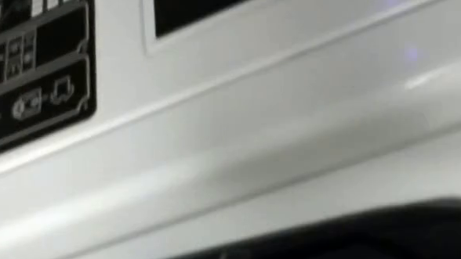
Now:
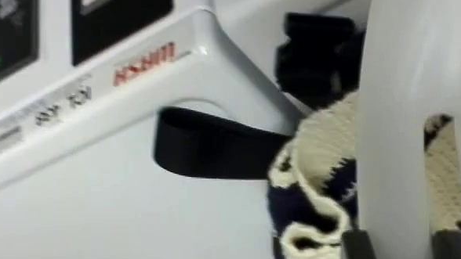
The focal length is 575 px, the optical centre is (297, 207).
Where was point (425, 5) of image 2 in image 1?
out of view
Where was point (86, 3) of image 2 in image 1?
out of view
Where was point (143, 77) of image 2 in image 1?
out of view
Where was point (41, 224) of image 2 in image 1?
out of view
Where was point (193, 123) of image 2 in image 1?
out of view
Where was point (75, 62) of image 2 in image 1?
out of view
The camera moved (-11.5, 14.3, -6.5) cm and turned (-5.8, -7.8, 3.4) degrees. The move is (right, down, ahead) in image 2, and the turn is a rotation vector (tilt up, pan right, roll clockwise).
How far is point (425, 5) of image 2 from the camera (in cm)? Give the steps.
Match in image 1: out of view, so can't triangulate
Depth ≈ 17.6 cm
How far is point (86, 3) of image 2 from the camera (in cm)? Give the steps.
Match in image 1: out of view, so can't triangulate
Depth ≈ 49.7 cm
